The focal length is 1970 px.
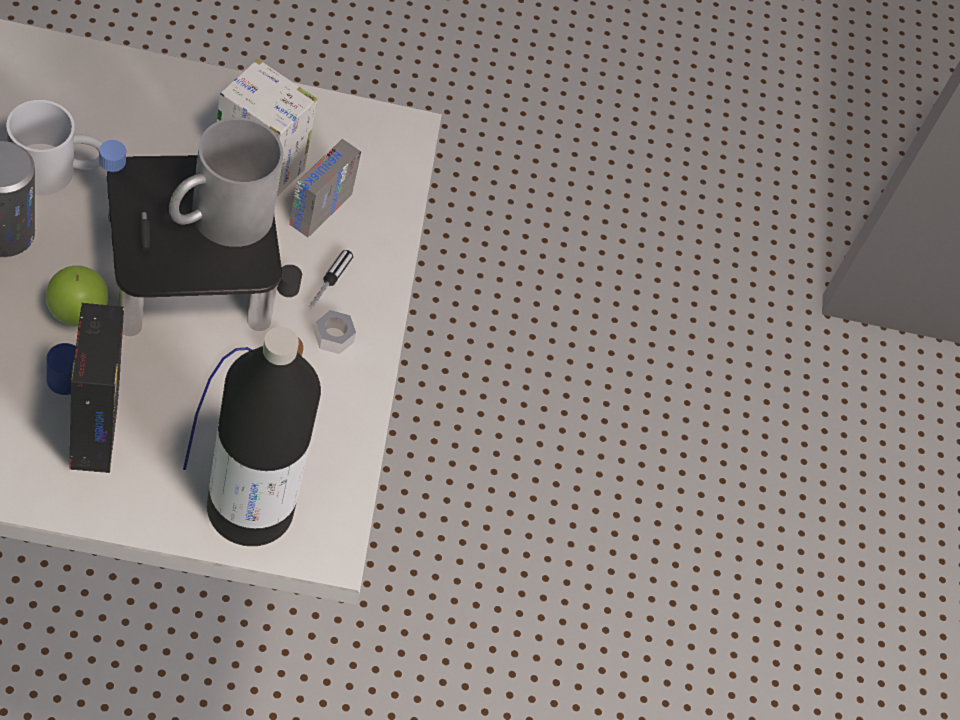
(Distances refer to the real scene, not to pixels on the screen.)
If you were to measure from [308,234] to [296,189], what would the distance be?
65 millimetres

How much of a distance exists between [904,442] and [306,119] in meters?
1.57

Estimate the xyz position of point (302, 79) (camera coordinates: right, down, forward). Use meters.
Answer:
(-0.318, -0.503, 3.530)

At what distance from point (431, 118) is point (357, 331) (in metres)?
0.32

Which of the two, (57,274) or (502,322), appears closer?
(57,274)

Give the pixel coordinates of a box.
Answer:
(324,188)

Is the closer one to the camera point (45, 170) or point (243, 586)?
point (45, 170)

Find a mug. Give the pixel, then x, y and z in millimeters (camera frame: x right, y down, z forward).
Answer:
(49, 143), at (-474, -239, 2169)

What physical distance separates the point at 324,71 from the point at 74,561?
106.9cm

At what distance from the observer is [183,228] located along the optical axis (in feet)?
6.71

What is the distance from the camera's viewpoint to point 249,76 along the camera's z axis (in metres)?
2.12

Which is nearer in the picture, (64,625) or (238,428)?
(238,428)

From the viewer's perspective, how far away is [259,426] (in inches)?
69.50

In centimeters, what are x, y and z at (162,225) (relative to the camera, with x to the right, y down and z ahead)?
(-32.9, -14.0, 204.2)

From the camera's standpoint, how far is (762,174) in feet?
11.85

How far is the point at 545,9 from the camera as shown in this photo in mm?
3732

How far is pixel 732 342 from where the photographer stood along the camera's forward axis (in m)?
3.39

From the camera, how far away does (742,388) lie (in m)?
3.35

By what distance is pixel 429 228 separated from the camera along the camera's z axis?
3.40 meters
